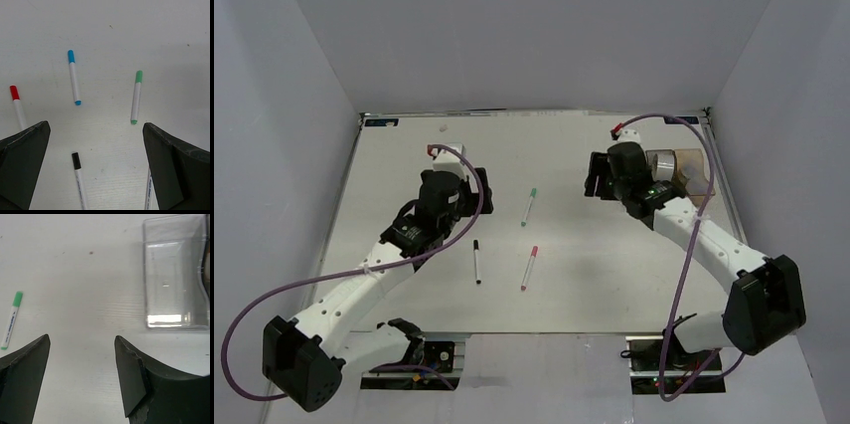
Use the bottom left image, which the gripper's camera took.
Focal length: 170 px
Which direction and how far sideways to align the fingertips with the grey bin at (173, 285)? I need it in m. Maybe 0.149 meters right.
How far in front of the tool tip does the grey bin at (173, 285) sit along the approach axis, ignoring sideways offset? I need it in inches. Around 6.0 inches forward.
